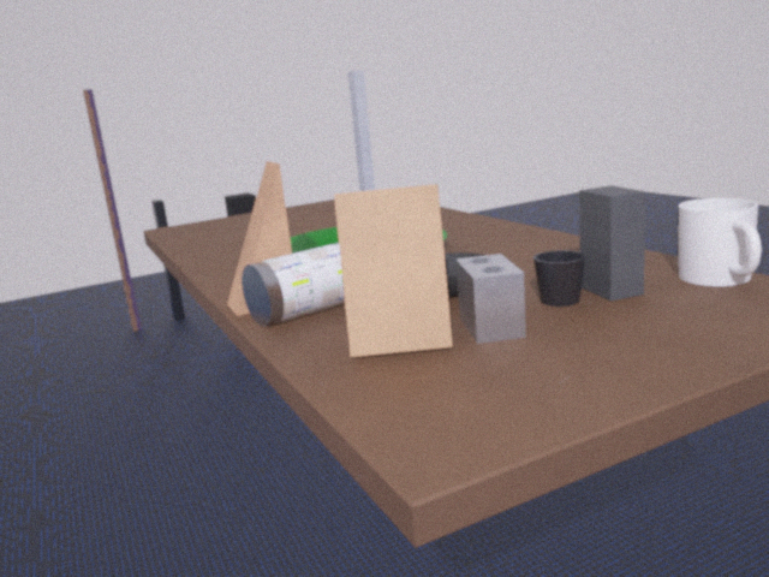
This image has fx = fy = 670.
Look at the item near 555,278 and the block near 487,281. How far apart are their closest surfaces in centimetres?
4.0
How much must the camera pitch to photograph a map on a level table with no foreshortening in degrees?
74
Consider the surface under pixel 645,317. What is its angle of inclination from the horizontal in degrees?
0
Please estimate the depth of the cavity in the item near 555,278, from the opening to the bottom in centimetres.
4.3
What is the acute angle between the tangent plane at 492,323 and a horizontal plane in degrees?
90
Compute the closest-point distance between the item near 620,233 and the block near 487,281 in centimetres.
10.5
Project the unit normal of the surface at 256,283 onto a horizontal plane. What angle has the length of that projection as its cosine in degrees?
1
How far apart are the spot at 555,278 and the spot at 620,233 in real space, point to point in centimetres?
7.6
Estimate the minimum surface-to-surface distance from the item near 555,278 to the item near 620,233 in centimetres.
1.4
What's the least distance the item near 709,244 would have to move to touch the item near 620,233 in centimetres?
6.1
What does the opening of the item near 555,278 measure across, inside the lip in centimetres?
4.5
